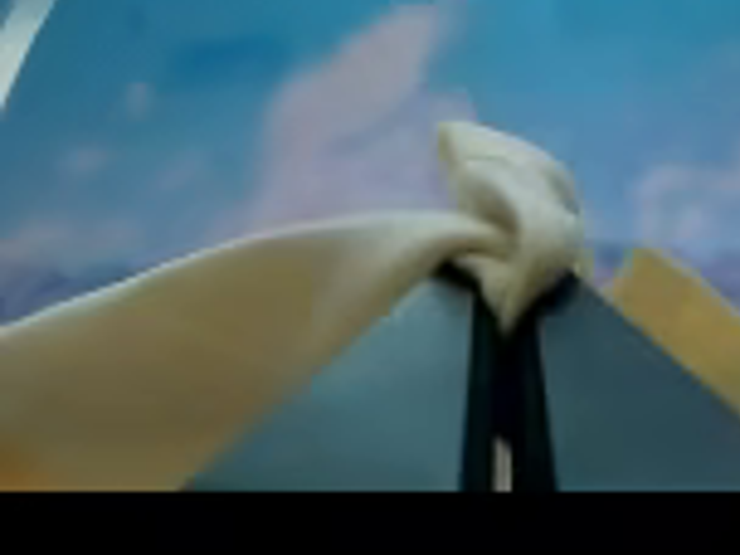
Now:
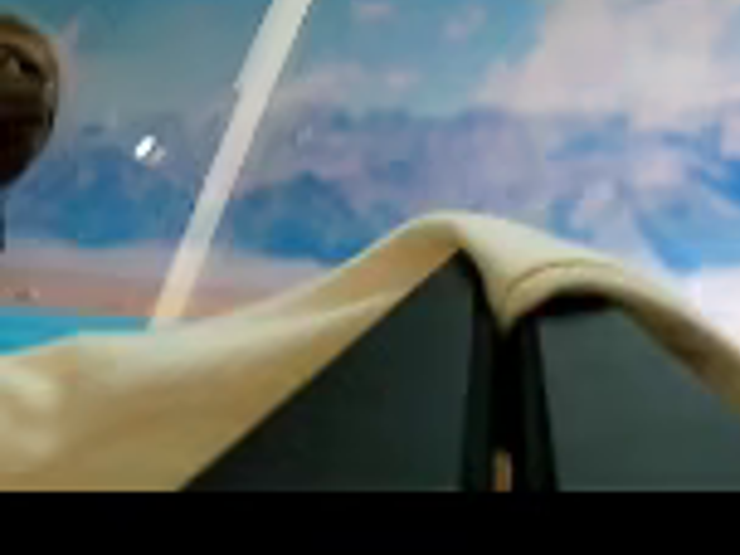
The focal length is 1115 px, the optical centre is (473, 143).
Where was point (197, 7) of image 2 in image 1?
out of view
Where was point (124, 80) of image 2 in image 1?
out of view
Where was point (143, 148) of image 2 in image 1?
out of view
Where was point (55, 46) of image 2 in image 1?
out of view
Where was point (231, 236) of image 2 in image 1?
out of view
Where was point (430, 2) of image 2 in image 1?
[131, 130]
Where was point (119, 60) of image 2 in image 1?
out of view
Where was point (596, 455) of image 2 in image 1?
on the gripper
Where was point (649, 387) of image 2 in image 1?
on the gripper
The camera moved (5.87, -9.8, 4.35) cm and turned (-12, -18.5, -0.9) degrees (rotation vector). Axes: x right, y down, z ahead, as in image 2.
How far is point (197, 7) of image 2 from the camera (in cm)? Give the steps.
Match in image 1: out of view, so can't triangulate
Estimated depth ≈ 103.0 cm
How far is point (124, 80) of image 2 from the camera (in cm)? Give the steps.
Match in image 1: out of view, so can't triangulate
Estimated depth ≈ 100.6 cm
